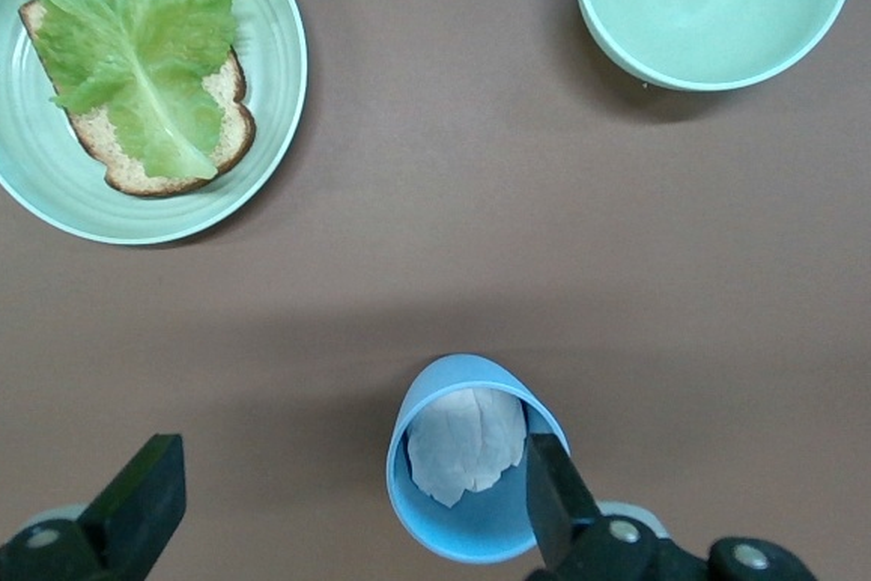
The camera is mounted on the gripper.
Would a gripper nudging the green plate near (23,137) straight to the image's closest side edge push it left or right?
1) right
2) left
2)
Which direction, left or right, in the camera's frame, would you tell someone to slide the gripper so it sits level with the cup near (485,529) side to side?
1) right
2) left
1)
